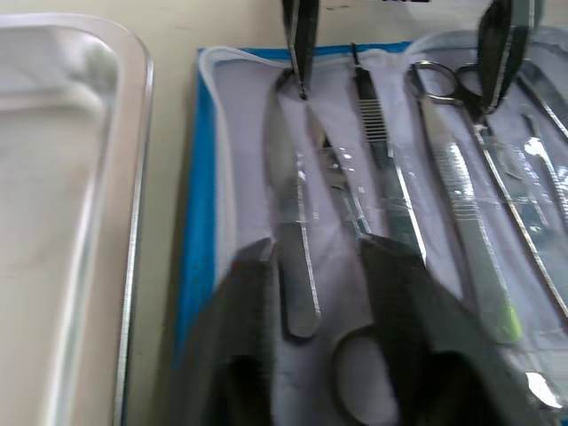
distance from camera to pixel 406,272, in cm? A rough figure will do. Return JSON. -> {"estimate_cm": 8}
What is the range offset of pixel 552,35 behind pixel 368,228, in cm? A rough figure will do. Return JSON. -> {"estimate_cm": 6}
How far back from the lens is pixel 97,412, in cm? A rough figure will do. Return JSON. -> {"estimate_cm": 7}
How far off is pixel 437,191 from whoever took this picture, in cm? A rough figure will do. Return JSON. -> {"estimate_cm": 12}
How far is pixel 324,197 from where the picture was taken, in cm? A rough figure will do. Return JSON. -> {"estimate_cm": 12}
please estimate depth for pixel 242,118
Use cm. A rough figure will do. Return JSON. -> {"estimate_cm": 14}
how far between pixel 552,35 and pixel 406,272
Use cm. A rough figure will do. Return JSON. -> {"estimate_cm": 18}
